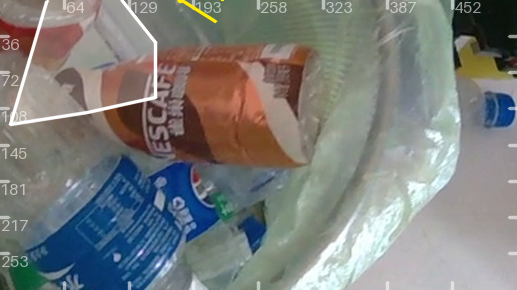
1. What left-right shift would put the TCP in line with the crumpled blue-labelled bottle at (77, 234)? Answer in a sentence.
Lining my fingers up with the crumpled blue-labelled bottle at (77, 234) takes a sideways move of 2.7 inches left.
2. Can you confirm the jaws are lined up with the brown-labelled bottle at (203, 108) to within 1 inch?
No.
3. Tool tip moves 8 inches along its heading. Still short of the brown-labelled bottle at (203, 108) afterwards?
No.
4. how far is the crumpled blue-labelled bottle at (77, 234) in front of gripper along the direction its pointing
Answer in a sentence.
In the gripper's forward direction, the gap from the tips to the crumpled blue-labelled bottle at (77, 234) measures 4.8 inches.
